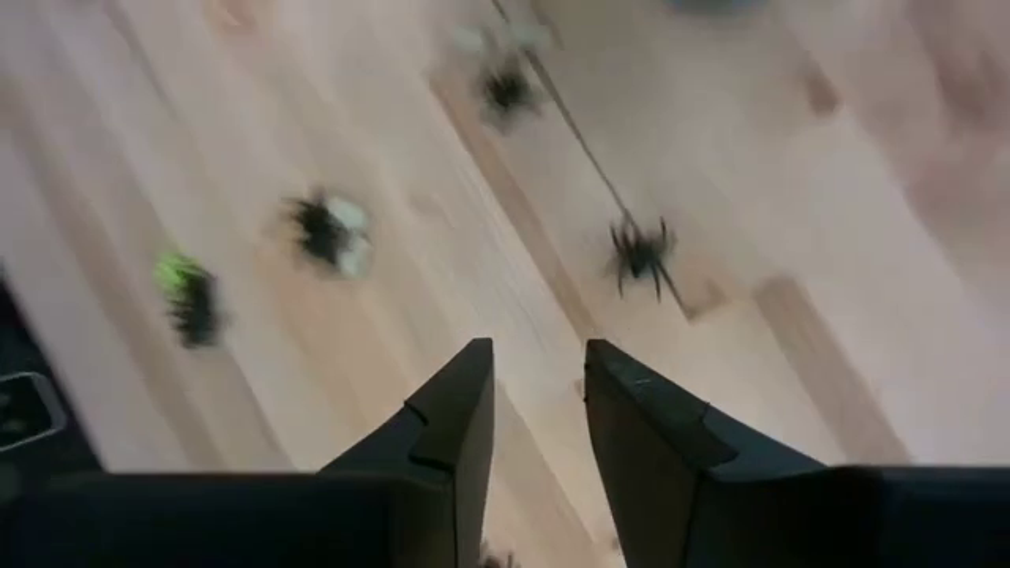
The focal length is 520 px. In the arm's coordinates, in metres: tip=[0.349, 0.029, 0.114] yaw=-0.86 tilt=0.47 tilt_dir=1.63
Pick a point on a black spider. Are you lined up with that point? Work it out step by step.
Black spider: pixel (639, 251)
Where the gripper would land: (630, 302)
Error right in the image ≈ 0.003 m
Error up in the image ≈ 0.021 m
Image right, in the arm's axes = (cos(yaw), sin(yaw)) = (cos(-0.86), sin(-0.86)) = (0.652, -0.758)
Image up, in the arm's axes = (-sin(yaw), cos(yaw)) = (0.758, 0.652)
Move = error right * image right + error up * image up = 0.003 * (0.652, -0.758) + 0.021 * (0.758, 0.652) = (0.018, 0.011) m
Target = tip + move = (0.349, 0.029) + (0.018, 0.011) = (0.367, 0.040) m
Length of the move = sqrt(0.018^2 + 0.011^2) = 0.021 m
Lined up (within 0.02 m)? 0.021 >= 0.02, so no
